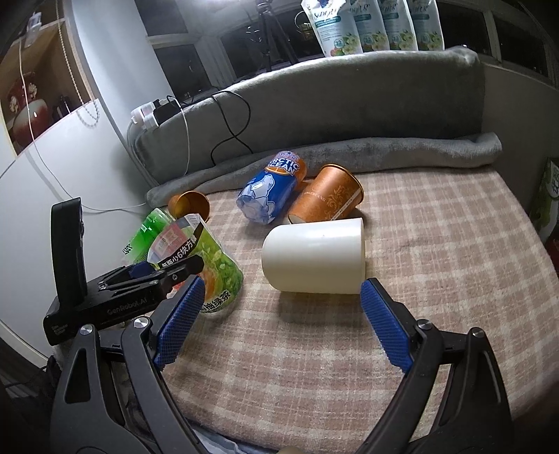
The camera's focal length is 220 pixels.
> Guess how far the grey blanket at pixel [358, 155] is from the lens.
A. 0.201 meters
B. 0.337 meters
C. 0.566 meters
B
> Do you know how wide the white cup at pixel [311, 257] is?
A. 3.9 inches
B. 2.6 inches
B
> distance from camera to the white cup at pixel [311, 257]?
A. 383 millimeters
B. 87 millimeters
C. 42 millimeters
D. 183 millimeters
D
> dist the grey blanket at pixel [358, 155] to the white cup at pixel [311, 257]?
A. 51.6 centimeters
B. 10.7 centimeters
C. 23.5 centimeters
C
